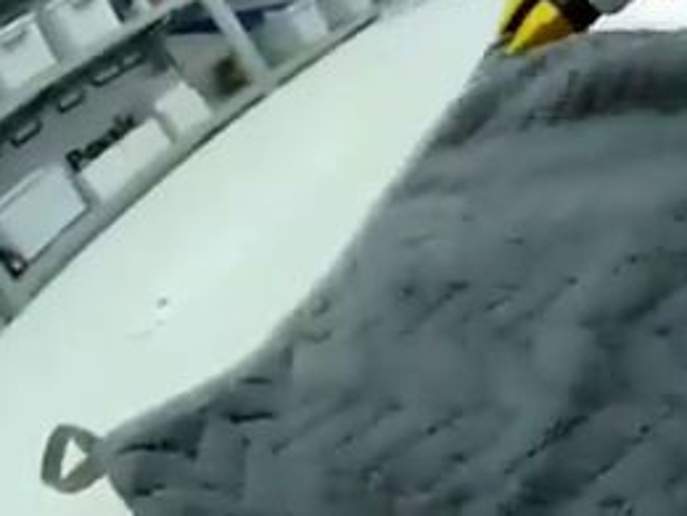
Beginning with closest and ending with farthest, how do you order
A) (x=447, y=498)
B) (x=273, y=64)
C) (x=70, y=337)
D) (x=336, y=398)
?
(x=447, y=498) → (x=336, y=398) → (x=70, y=337) → (x=273, y=64)

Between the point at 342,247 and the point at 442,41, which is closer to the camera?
the point at 342,247

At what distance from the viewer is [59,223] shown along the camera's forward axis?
207.9cm

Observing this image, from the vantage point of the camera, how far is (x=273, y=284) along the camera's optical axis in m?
0.301

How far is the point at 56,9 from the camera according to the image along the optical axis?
1.825m

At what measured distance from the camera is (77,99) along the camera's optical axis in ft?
8.230

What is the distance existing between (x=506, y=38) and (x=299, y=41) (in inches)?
112.30

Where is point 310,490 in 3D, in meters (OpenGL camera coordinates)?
(-0.009, -0.062, -0.142)

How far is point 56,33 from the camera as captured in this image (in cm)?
187.3

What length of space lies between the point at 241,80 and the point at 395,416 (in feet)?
10.310

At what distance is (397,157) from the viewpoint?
14.47 inches

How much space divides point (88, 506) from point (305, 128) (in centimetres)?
48.1

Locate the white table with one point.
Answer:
(225,205)

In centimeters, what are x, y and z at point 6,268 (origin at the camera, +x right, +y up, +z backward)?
(-137.8, -1.5, -200.3)

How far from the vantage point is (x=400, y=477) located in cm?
12.9

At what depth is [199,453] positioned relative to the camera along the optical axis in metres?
0.169

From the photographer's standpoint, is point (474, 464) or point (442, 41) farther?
point (442, 41)

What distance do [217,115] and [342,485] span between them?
2.553 m
